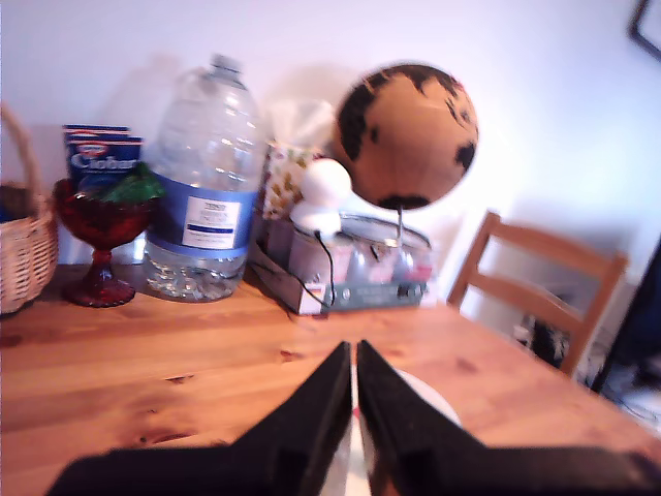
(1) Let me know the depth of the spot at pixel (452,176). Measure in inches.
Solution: 29.6 in
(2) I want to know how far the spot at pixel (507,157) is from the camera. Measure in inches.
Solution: 44.4 in
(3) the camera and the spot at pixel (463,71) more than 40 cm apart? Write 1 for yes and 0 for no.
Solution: 1
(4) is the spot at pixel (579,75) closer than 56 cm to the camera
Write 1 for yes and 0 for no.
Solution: 0
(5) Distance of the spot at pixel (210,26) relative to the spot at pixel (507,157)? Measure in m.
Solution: 0.747 m
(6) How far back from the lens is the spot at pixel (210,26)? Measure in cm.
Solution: 68.0 cm
